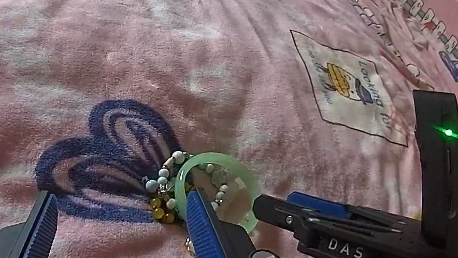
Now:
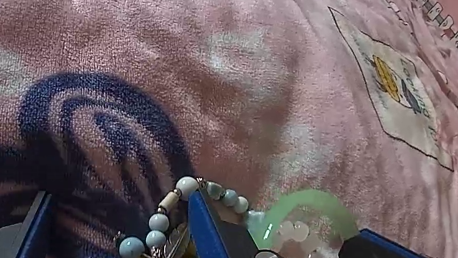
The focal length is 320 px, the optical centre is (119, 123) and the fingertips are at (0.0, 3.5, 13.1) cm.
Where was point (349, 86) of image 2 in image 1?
[293, 91]
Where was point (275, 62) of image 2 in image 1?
[233, 82]
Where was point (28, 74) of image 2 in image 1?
[89, 102]
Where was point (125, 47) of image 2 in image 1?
[139, 84]
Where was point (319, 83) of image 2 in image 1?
[266, 92]
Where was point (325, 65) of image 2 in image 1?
[273, 79]
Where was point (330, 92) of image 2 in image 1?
[274, 96]
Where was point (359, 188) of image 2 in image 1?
[294, 156]
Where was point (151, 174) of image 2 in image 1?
[157, 148]
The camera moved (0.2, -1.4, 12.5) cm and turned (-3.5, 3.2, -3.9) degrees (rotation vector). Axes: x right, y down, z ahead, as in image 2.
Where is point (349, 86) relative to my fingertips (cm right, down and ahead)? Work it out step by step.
In image 1: (293, 91)
Lens distortion: too large to triangulate
Depth by eye ≈ 19.3 cm
Right of the camera ≈ 17.3 cm
Down from the camera ≈ -2.8 cm
From the fingertips = (right, down, depth) − fingertips = (17.3, -2.8, 19.3) − (0.0, 3.5, 13.1) = (17.3, -6.3, 6.2) cm
Between the fingers? no
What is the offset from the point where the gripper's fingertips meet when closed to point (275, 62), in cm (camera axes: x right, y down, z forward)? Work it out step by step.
In image 1: (233, 82)
Lens distortion: too large to triangulate
Depth by eye ≈ 18.2 cm
Right of the camera ≈ 9.9 cm
Down from the camera ≈ -3.8 cm
From the fingertips = (right, down, depth) − fingertips = (9.9, -3.8, 18.2) − (0.0, 3.5, 13.1) = (9.9, -7.3, 5.1) cm
Between the fingers? no
